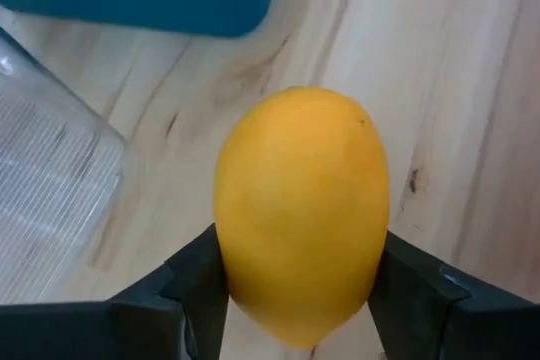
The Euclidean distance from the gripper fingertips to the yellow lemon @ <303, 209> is 1.5 inches.
